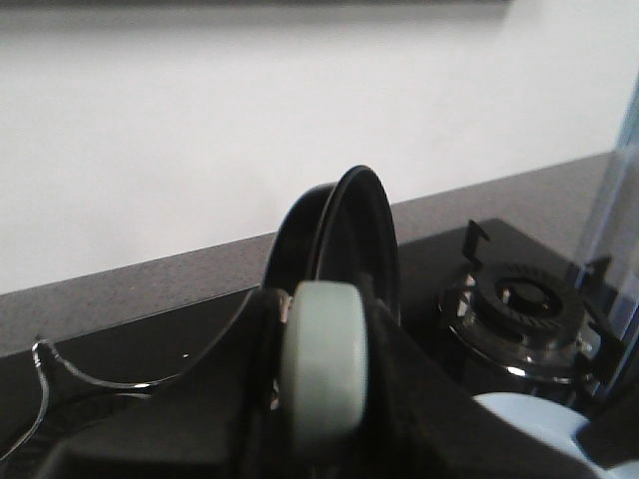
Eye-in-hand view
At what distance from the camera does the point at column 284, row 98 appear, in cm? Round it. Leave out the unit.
58
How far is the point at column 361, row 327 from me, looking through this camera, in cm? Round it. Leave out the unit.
10
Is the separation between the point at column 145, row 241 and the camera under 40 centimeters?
Nope.
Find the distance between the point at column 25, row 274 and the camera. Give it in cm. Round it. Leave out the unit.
53
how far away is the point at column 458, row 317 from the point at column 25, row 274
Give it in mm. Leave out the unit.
461
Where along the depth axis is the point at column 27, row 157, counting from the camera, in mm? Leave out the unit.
470
